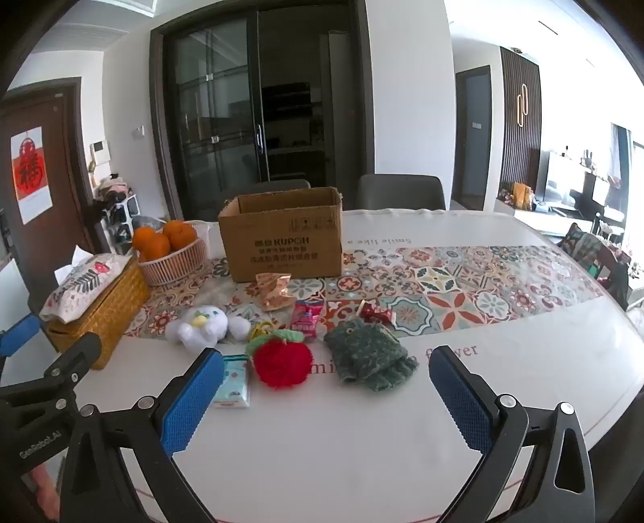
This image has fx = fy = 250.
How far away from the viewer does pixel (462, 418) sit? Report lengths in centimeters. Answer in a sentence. In this image, the depth of pixel (462, 418) is roughly 7.0 cm.
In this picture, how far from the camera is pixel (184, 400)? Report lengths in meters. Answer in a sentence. From the viewpoint of this photo, pixel (184, 400) is 0.068 m away.
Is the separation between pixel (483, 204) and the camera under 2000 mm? Nope
